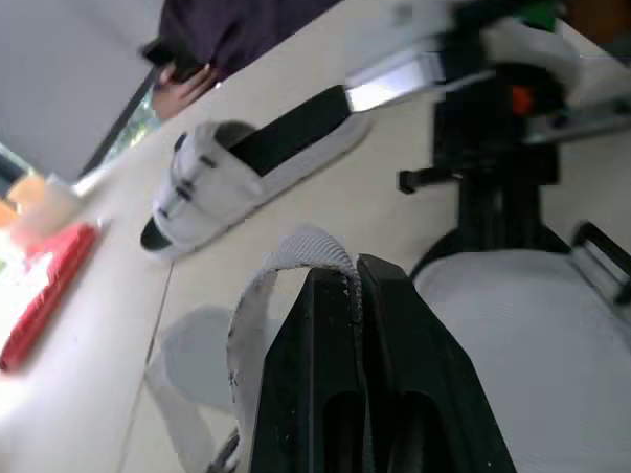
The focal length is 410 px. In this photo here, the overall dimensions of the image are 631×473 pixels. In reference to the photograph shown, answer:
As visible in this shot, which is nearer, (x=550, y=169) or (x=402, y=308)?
(x=402, y=308)

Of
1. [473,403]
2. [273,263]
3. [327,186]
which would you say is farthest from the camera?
[327,186]

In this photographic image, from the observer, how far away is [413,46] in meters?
0.14

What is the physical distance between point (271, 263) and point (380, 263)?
0.083 ft

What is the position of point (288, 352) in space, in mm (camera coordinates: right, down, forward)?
(-4, 19, 67)

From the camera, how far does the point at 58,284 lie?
49.4 cm

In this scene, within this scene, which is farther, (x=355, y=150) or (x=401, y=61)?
(x=355, y=150)

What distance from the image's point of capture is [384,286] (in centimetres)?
7.6

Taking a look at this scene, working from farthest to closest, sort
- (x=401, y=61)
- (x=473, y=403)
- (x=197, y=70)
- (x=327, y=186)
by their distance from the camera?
(x=197, y=70), (x=327, y=186), (x=401, y=61), (x=473, y=403)

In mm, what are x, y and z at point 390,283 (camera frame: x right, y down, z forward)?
(14, 9, 77)

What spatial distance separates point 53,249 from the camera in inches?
22.17

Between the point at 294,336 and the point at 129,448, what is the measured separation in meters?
0.25

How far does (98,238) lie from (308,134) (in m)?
0.36

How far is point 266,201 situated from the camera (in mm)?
343

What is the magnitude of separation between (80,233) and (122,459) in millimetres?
377

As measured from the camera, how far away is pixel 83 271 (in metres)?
0.51

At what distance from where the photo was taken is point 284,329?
0.07 m

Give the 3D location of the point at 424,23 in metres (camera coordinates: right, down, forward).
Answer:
(0.036, -0.070, 0.134)

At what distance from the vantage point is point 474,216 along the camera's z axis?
0.19 meters

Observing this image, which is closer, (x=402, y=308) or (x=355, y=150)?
(x=402, y=308)

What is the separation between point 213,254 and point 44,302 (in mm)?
274

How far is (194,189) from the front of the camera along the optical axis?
0.34 metres

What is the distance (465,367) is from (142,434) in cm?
25.5
